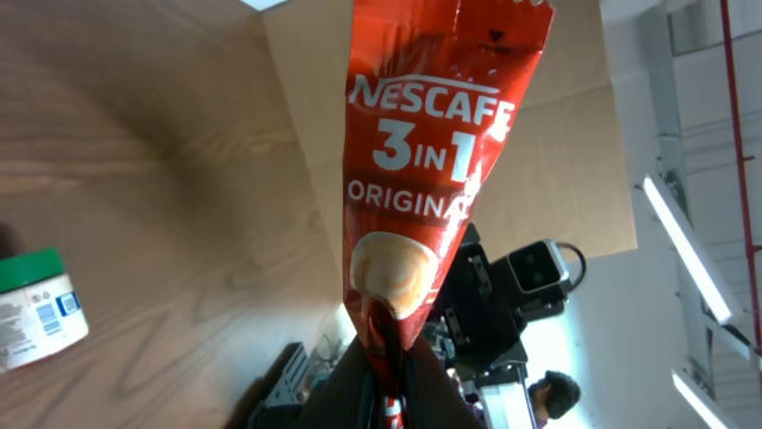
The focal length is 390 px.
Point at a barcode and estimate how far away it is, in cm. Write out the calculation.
Location: (45, 311)
Edge pixels: (43, 305), (54, 333)
Span in pixels = √((54 - 43)² + (333 - 305)²) = 30 px
Actual span ≈ 2.4 cm
Distance from the camera = focal length · actual span / span in pixels = 390 · 2.4 / 30 = 31.2 cm
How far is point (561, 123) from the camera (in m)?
0.952
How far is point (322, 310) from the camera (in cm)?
96.3
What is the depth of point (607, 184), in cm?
97.4
